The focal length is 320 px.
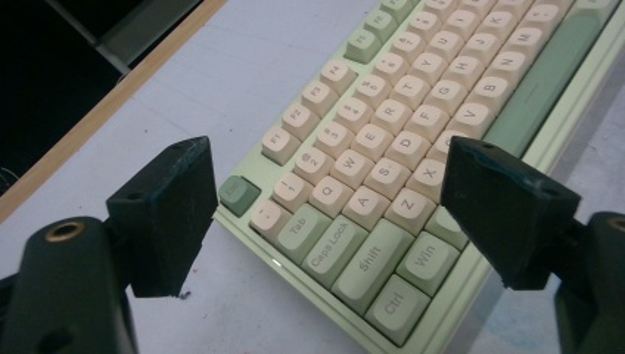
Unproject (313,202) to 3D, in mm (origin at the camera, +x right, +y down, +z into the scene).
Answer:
(0, 13, 165)

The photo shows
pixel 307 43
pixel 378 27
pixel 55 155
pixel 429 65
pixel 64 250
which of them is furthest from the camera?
pixel 55 155

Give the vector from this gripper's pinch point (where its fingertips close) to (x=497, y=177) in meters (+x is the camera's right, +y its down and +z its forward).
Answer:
(0.042, 0.005, -0.027)

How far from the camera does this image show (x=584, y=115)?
16.6cm

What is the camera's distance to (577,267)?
0.066 meters

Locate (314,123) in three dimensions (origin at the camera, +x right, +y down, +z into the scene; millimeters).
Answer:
(1, -32, 190)

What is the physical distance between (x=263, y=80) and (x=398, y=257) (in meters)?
0.205

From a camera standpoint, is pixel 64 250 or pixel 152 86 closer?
pixel 64 250

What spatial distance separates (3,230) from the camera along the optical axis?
0.308 metres

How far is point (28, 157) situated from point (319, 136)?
172.6cm

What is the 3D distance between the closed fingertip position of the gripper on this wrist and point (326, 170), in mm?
64

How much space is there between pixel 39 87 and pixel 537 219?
1.730 metres

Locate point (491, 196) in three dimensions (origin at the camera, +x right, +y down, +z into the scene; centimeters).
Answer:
(4.7, 0.5, 8.3)

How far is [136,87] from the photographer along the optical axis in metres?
0.383

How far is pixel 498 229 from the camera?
0.082 meters

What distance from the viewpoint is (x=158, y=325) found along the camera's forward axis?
195 millimetres

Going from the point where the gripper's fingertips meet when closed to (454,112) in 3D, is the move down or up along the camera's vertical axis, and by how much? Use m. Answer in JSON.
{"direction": "up", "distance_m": 0.029}

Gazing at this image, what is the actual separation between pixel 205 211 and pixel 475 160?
0.080 m

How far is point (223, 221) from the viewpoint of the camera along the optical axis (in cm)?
18.2

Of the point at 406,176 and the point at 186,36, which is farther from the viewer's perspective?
the point at 186,36

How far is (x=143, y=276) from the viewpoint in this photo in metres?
0.074

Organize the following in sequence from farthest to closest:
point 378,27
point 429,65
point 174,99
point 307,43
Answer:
point 174,99
point 307,43
point 378,27
point 429,65

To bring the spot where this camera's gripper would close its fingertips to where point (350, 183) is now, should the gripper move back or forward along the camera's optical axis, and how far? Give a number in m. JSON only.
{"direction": "forward", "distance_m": 0.057}

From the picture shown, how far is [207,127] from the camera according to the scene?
27.8 cm

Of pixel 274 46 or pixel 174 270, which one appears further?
pixel 274 46

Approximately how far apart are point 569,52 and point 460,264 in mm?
120

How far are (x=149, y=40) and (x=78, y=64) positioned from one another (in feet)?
1.030
